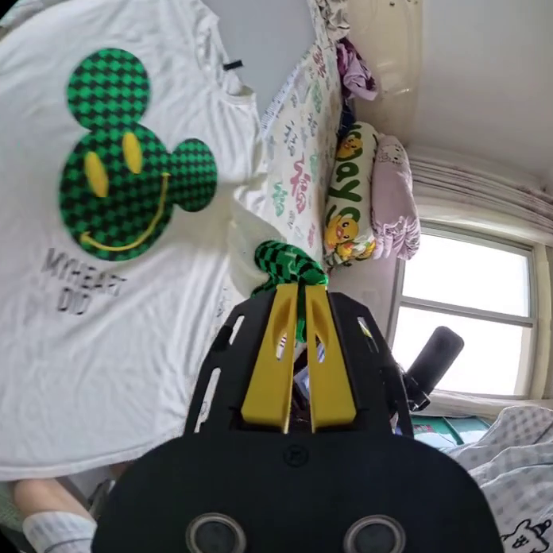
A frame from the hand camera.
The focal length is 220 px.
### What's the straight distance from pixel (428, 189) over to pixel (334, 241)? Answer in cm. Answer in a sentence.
The distance separating pixel (428, 189) and pixel (334, 241) is roughly 123 cm.

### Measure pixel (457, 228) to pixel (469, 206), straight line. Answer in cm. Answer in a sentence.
The estimated distance from pixel (469, 206) to pixel (457, 228) is 30 cm.

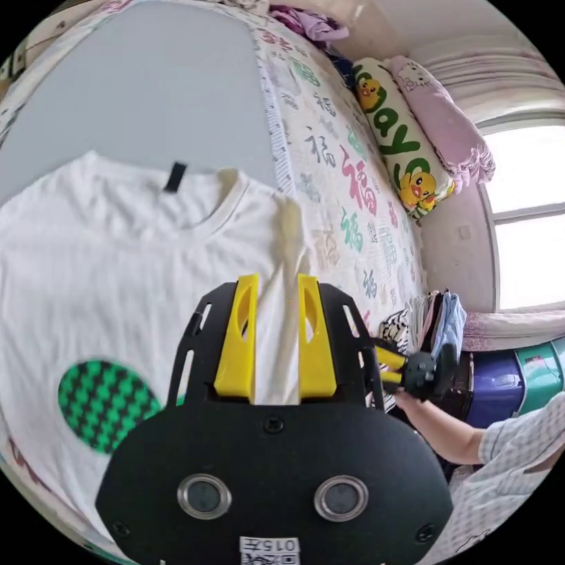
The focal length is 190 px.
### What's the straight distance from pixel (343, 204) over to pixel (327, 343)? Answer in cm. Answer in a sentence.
The distance separating pixel (343, 204) and pixel (327, 343) is roughly 47 cm.

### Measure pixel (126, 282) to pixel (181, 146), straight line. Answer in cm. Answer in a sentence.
The estimated distance from pixel (181, 146) to pixel (126, 282) is 20 cm.

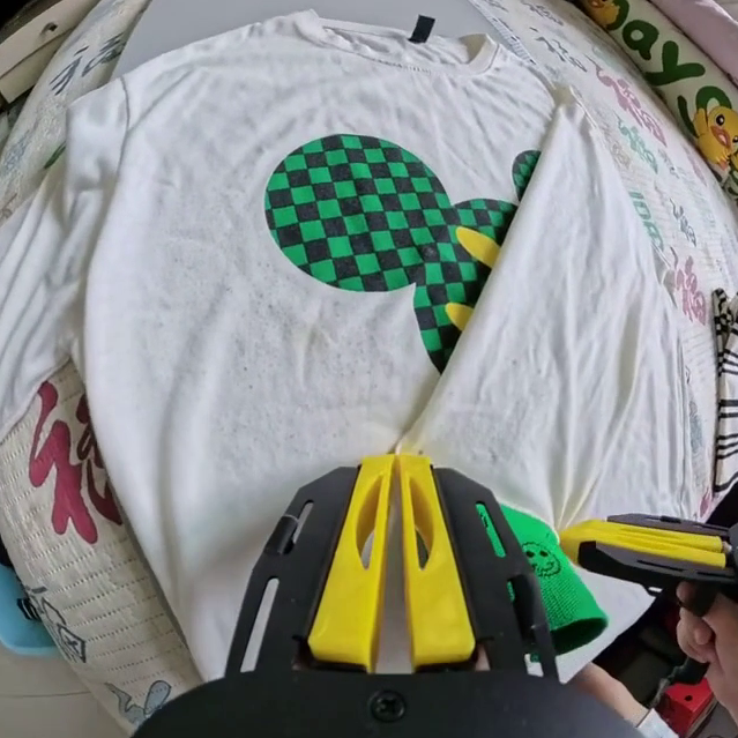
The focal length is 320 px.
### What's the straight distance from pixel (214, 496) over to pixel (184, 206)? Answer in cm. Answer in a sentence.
The distance separating pixel (214, 496) and pixel (184, 206) is roughly 18 cm.

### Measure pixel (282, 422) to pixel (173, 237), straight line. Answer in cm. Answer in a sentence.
The estimated distance from pixel (173, 237) to pixel (282, 422) is 13 cm.

